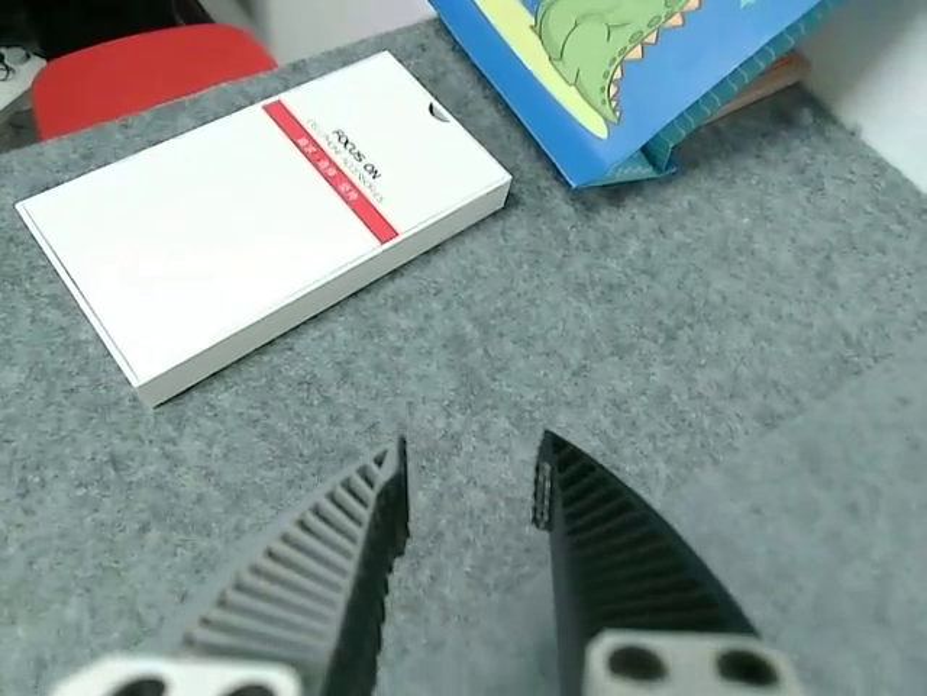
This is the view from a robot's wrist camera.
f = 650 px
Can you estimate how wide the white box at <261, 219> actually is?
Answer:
97 mm
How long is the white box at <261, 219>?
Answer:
179 mm
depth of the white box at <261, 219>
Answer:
267 mm
